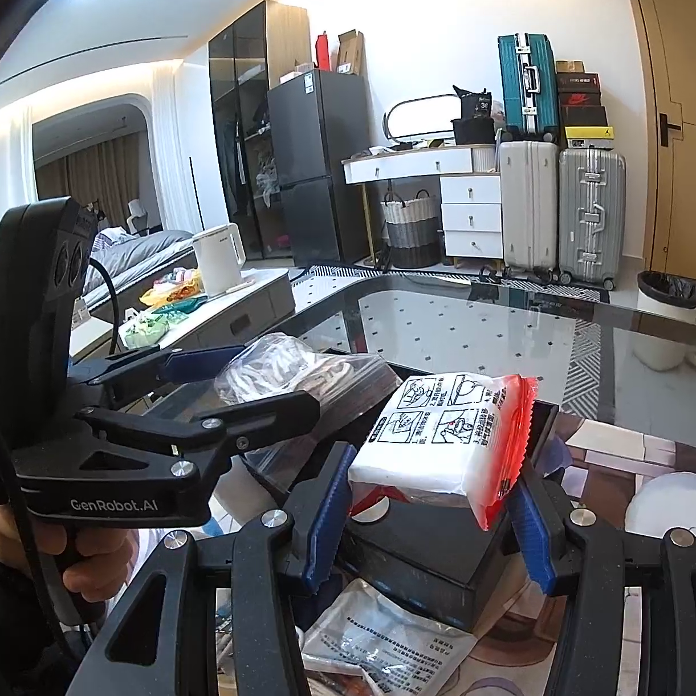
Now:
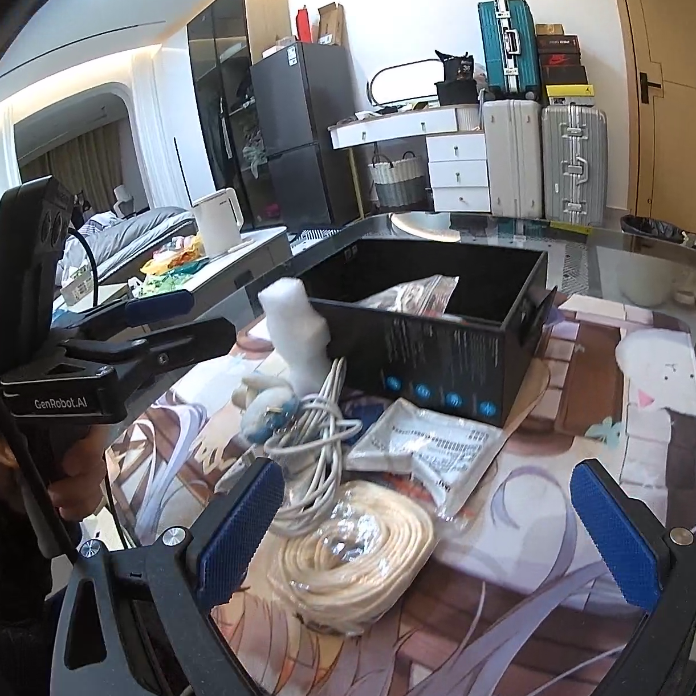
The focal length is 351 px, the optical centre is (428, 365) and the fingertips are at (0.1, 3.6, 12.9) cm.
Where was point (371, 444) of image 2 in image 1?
[321, 642]
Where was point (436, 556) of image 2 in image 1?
out of view
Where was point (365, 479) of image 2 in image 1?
[312, 677]
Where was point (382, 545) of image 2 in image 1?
out of view
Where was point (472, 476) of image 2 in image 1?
[426, 695]
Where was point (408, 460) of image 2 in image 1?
[358, 670]
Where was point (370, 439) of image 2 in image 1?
[320, 636]
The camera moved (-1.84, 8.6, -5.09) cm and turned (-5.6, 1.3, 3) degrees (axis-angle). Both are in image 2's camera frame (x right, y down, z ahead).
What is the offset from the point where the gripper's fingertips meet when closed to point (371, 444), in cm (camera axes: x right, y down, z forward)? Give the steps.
Match in image 1: (321, 642)
Lens distortion: too large to triangulate
Depth by eye ≈ 19.4 cm
Right of the camera = (x − centre x) × depth / focal length = (371 − 428) × 19.4 / 351 = -3.2 cm
Down from the camera = (y − centre y) × depth / focal length = (444 − 365) × 19.4 / 351 = 4.4 cm
Offset = (right, down, depth) − fingertips = (-3.2, 4.4, 19.4) − (0.1, 3.6, 12.9) = (-3.3, 0.8, 6.5) cm
Would closing now pinch that exact spot? no
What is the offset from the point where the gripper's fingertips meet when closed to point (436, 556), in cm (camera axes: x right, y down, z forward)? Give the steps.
Match in image 1: out of view, so can't triangulate
Depth by eye ≈ 15.3 cm
Right of the camera ≈ 0.4 cm
Down from the camera ≈ 9.4 cm
Offset = (right, down, depth) − fingertips = (0.4, 9.4, 15.3) − (0.1, 3.6, 12.9) = (0.3, 5.8, 2.4) cm
Would closing now pinch that exact spot? no
